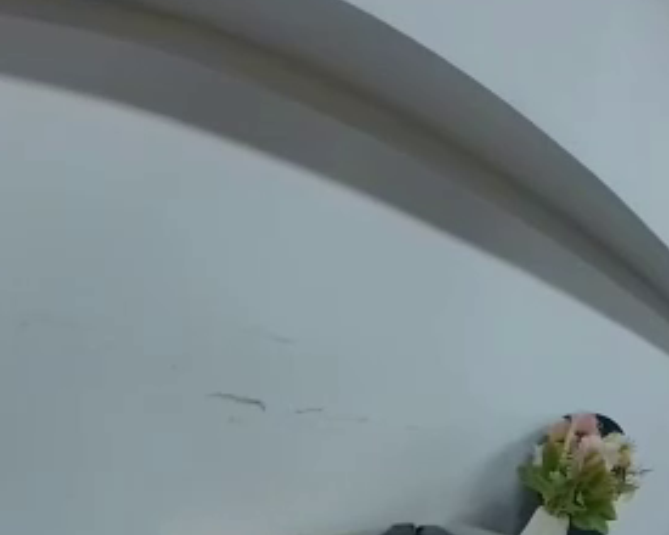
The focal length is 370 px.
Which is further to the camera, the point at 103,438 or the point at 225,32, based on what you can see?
the point at 225,32

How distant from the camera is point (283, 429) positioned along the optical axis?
21.16 inches

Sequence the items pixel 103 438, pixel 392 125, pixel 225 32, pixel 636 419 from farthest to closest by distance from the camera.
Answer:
1. pixel 636 419
2. pixel 392 125
3. pixel 225 32
4. pixel 103 438

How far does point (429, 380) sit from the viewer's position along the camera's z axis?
61.9cm

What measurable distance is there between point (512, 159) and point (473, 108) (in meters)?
0.145

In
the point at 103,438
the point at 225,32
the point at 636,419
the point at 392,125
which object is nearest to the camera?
the point at 103,438

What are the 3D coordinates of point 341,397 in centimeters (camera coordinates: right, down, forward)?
(0.7, 20.8, 56.9)

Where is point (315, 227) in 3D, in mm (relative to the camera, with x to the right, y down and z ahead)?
(-30, -62, 582)

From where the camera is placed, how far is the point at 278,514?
1.700 ft

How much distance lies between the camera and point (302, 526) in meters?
0.526

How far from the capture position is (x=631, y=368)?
0.831 meters

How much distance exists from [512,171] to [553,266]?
0.246 metres

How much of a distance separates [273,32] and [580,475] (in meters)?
0.751

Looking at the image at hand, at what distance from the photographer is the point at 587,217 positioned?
2.267 feet

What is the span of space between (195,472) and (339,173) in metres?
0.510

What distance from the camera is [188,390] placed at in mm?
506

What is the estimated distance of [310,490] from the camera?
1.763ft

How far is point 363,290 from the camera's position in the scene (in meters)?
0.597

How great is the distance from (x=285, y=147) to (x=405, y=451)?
0.550m

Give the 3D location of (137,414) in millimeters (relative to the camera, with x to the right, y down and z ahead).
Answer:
(-287, 194, 480)

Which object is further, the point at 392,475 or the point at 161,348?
the point at 392,475

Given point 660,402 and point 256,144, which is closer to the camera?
point 256,144

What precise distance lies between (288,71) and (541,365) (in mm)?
760
